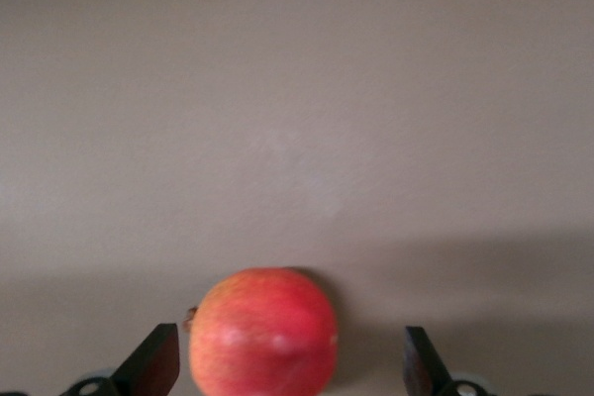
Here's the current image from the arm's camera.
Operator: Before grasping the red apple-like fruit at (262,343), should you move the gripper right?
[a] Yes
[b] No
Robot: [b]
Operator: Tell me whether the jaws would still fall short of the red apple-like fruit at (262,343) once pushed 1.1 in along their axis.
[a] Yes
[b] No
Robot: [b]
